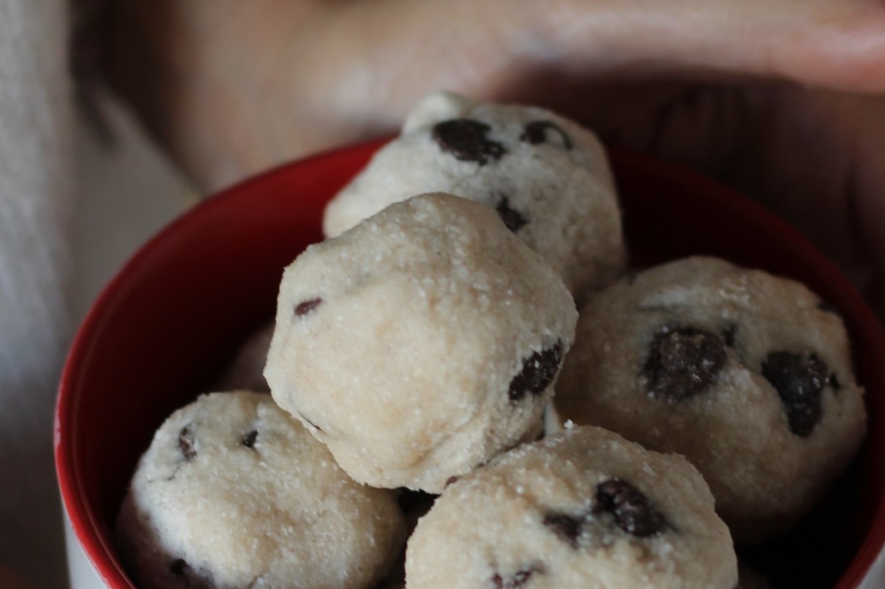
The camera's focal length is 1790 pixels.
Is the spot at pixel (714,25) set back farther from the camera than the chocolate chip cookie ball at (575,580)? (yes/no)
Yes
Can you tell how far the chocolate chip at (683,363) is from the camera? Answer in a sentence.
The estimated depth of the chocolate chip at (683,363) from the camera is 0.243 meters.
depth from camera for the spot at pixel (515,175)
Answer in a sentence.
The spot at pixel (515,175) lies at roughly 0.252 meters from the camera.
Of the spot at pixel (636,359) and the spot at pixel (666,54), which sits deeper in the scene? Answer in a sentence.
Checking the spot at pixel (636,359) against the spot at pixel (666,54), the farther from the camera turns out to be the spot at pixel (666,54).
